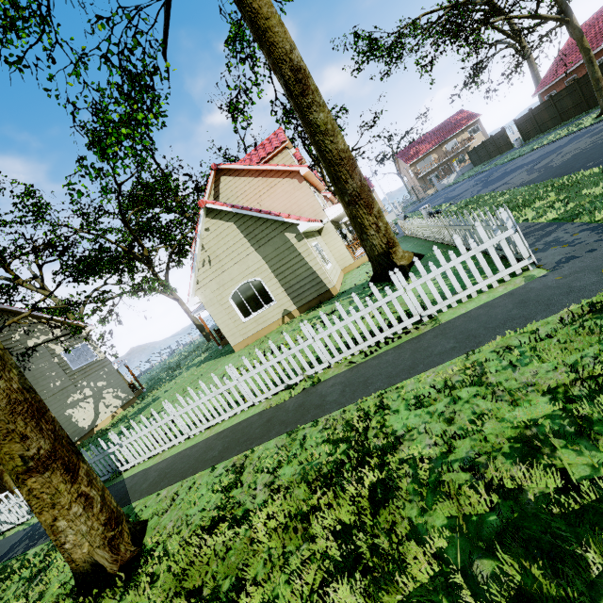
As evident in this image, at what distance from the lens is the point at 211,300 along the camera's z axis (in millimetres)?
14609

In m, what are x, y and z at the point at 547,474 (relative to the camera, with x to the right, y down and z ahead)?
(1.79, 1.26, 2.19)

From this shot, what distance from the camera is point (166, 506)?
4.96m

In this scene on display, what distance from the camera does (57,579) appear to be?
15.8 ft

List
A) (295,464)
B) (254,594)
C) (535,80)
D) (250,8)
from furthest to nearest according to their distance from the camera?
(535,80), (250,8), (295,464), (254,594)

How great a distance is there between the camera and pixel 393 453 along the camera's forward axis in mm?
3174

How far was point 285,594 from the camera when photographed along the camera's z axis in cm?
241

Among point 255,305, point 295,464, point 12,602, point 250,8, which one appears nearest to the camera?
point 295,464

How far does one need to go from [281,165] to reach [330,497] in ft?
55.8

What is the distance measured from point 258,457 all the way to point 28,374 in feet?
64.8

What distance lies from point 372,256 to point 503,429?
769 centimetres

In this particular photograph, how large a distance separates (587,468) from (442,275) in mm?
5790

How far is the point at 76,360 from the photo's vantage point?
20.0 meters

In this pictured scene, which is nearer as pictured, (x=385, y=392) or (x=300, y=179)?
(x=385, y=392)

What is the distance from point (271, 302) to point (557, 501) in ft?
41.1

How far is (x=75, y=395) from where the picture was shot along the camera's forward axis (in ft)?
61.8

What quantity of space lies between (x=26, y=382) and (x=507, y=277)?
759cm

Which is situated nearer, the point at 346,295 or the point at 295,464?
the point at 295,464

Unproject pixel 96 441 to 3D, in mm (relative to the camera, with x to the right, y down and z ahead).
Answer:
(-10514, 7178, 15469)

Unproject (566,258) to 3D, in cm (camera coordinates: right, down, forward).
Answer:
(418, -67, 475)

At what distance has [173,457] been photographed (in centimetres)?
681

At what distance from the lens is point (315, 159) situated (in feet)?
142
